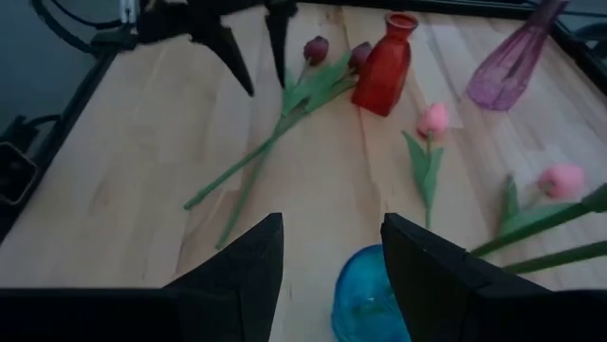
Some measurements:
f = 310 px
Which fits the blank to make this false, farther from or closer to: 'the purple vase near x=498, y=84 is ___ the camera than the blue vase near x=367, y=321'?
Closer to
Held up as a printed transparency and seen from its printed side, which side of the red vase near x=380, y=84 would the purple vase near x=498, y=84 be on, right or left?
Right
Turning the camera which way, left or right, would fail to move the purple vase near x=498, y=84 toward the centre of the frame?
Left
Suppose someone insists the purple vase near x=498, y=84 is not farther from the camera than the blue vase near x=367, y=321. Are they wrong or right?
Wrong
